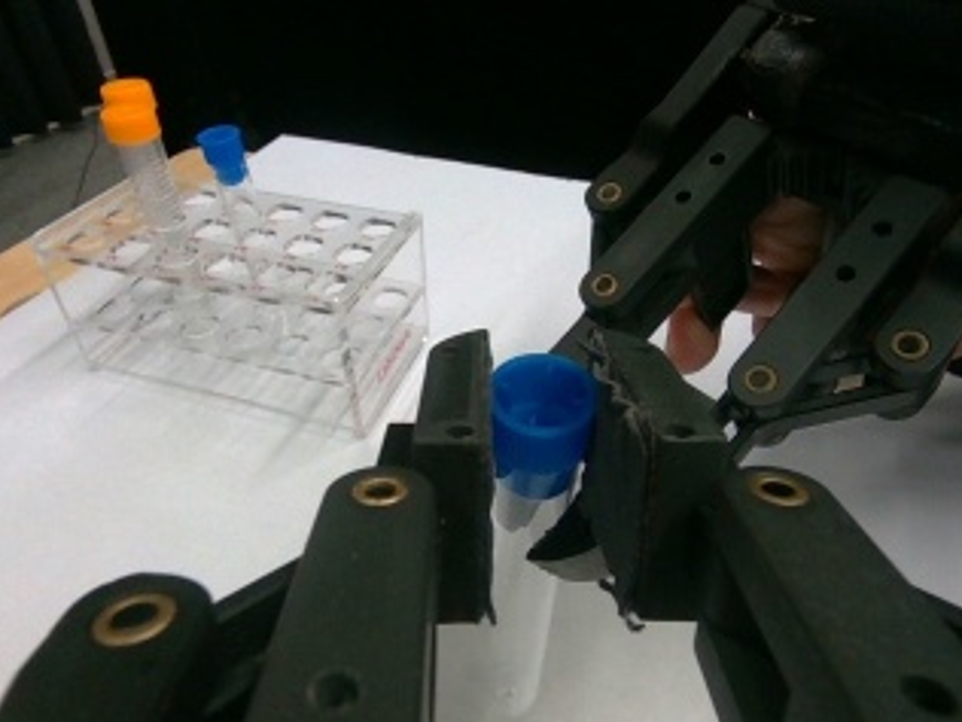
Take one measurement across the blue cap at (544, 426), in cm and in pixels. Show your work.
Physical span ≈ 1.8 cm
Edges: (544, 354), (544, 473)
Span in the image = 473 - 354 = 119 px
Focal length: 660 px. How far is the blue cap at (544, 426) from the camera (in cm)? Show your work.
Distance from the camera = focal length · physical span / span in the image = 660 · 1.8 / 119 = 10.0 cm
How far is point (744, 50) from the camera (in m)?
0.14
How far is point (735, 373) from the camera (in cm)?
11.3
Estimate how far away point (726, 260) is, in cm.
15.2
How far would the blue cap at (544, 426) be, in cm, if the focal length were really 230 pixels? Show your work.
Distance from the camera = focal length · physical span / span in the image = 230 · 1.8 / 119 = 3.5 cm
